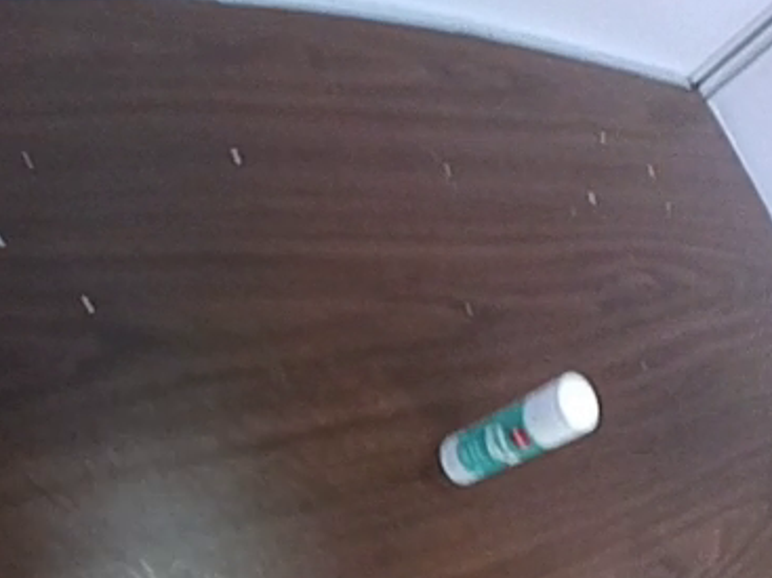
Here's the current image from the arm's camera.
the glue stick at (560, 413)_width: 1 in
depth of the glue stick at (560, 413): 11 in
